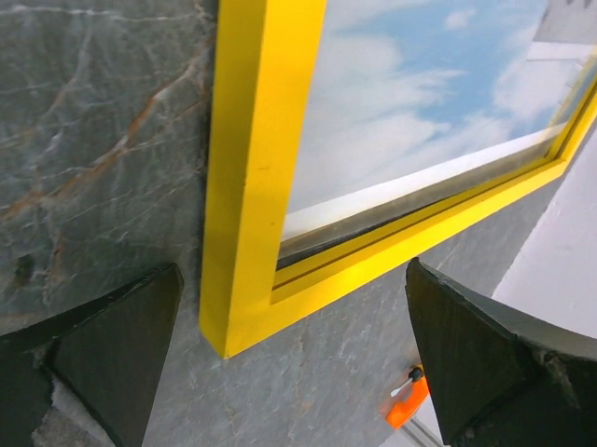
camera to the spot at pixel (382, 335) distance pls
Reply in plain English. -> From the viewpoint of this photo, the spot at pixel (382, 335) is 364 millimeters away.
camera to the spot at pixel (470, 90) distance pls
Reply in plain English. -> From the viewpoint of this photo, the spot at pixel (470, 90) is 230 millimeters away.
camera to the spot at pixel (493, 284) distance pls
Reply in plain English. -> From the viewpoint of this photo, the spot at pixel (493, 284) is 610 millimeters away.
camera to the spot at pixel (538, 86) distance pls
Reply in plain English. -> From the viewpoint of this photo, the spot at pixel (538, 86) is 298 millimeters away.
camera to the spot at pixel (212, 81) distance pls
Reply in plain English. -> From the viewpoint of this photo, the spot at pixel (212, 81) is 124 millimeters away.
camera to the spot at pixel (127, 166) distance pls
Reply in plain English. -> From the viewpoint of this photo, the spot at pixel (127, 166) is 119 millimeters away.
